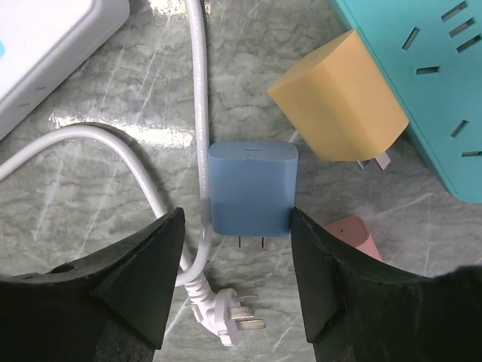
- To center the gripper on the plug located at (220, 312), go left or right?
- left
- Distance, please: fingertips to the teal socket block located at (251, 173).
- 26 millimetres
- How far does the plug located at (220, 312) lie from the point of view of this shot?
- 175 millimetres
